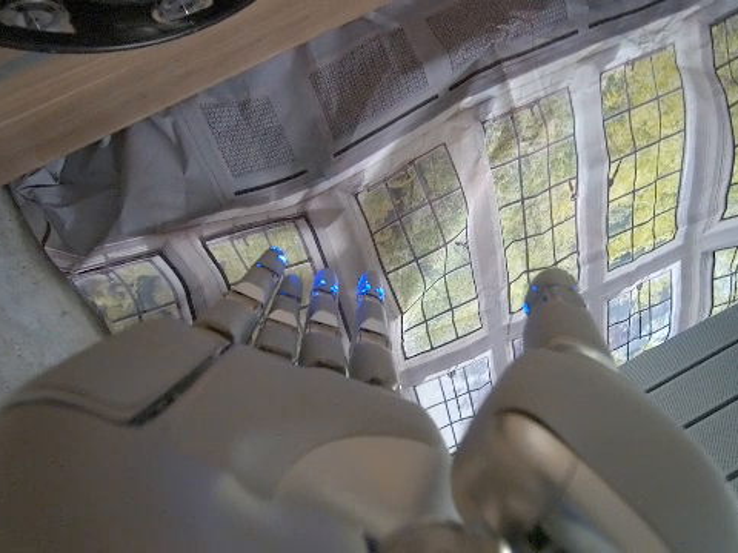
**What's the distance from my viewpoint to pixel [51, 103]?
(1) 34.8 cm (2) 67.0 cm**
(1)

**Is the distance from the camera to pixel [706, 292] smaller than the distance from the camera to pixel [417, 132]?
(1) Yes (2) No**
(2)

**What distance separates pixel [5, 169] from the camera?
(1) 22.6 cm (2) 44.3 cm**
(2)

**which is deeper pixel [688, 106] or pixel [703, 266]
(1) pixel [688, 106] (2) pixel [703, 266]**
(2)

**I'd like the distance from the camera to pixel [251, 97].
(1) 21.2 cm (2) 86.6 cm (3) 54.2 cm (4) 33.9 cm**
(3)

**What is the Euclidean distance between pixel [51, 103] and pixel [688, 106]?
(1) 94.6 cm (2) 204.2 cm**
(1)

